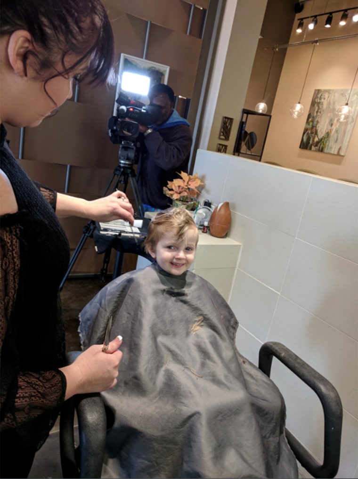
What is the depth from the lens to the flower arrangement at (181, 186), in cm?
204.7
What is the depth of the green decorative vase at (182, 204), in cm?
207.8
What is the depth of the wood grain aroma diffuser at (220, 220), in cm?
191.5
